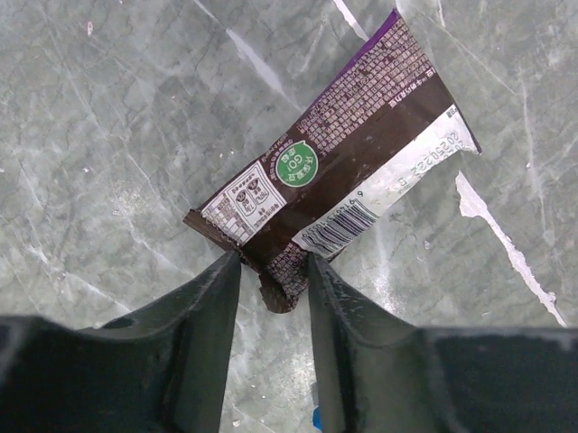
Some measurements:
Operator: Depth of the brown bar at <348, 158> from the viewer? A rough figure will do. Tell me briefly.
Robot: About 13 cm.
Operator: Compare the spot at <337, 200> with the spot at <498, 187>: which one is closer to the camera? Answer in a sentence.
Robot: It's the spot at <337, 200>.
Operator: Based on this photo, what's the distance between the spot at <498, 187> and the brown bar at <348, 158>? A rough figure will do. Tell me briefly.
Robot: roughly 7 cm
